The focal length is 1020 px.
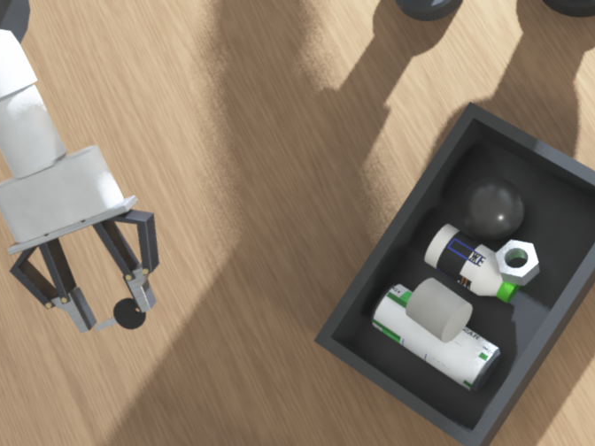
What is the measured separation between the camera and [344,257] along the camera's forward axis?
115.8 centimetres

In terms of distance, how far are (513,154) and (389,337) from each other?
24.3 centimetres

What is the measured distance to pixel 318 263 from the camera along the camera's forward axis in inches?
45.92

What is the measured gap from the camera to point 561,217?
109.0 centimetres

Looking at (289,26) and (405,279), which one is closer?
(405,279)

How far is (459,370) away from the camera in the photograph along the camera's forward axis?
1.042 metres

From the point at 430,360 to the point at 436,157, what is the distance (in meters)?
0.211

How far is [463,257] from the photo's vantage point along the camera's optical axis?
106.5 centimetres

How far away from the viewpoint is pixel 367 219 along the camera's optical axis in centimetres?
115.9

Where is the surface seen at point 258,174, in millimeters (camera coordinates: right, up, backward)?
(-45, 57, -1211)

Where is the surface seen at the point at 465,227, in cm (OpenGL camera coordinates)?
(18.4, -0.5, -112.0)

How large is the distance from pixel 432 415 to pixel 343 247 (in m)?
0.233

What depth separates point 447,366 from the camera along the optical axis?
104.9 centimetres

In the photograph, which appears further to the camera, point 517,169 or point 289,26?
point 289,26

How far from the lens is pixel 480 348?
104.1cm

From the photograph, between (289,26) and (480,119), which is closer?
(480,119)

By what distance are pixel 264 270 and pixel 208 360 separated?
0.122m
